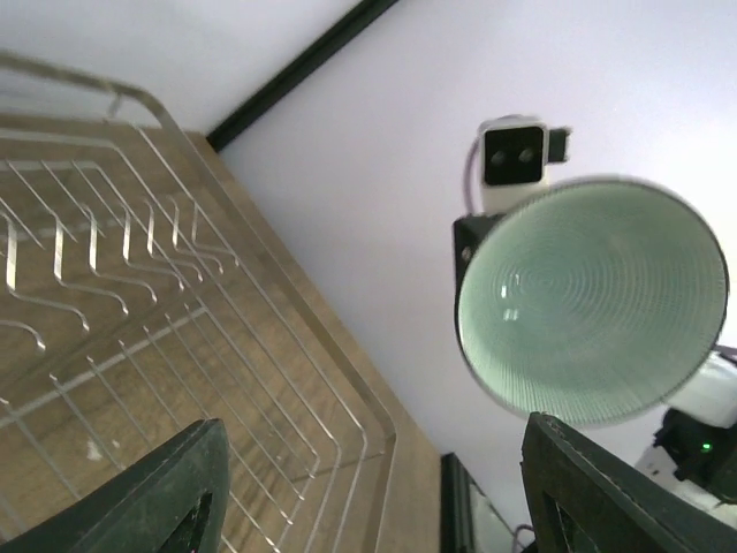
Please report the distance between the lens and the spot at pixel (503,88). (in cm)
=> 71 cm
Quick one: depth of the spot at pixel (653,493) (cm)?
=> 6 cm
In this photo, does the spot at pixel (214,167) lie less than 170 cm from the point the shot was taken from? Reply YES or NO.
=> YES
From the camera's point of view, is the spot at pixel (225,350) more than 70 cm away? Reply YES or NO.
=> NO
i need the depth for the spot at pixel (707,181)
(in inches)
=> 27 in
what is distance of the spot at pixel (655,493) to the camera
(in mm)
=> 62 mm
